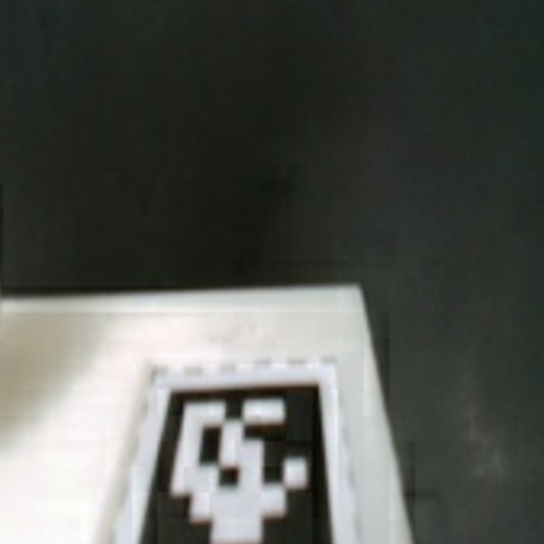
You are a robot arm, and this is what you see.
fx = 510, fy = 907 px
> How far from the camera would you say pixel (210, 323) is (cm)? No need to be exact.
10
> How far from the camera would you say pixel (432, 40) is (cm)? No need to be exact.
12
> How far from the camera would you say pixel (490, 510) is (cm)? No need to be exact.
14
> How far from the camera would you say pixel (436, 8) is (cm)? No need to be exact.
12
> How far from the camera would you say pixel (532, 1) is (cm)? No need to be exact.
11
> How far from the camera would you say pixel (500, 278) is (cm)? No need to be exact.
13
